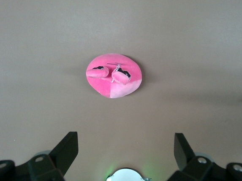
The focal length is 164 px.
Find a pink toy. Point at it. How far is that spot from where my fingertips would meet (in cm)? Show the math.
Where the fingertips would meet: pixel (126, 143), depth ~ 16.4 cm
Pink toy: pixel (113, 75), depth ~ 44.2 cm
Forward = object depth - fingertip depth = 44.2 - 16.4 = 27.8 cm
Right of the fingertips ~ -5.1 cm
Down from the fingertips ~ -7.9 cm
Total distance = sqrt(forward**2 + right**2 + down**2) = sqrt(27.8**2 + (-5.1)**2 + (-7.9)**2) = 29.3 cm
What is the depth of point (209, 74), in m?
0.584
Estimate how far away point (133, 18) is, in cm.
56.9
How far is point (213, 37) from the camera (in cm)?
55.8
